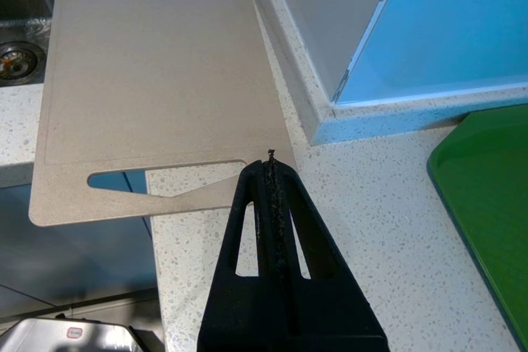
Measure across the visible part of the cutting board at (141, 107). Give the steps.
Physical size ≈ 23.5 cm
Endpoints: (41, 107), (280, 107)
Size in pixels = 280 - 41 = 239 px
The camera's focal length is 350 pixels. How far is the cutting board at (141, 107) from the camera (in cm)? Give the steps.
Depth = focal length * physical size / size in pixels = 350 * 23.5 / 239 = 34.4 cm
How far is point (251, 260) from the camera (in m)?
0.28
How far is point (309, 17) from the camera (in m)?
0.32
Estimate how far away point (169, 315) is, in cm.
25.7
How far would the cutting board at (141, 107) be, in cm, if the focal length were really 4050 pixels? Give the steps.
Depth = focal length * physical size / size in pixels = 4050 * 23.5 / 239 = 398.2 cm
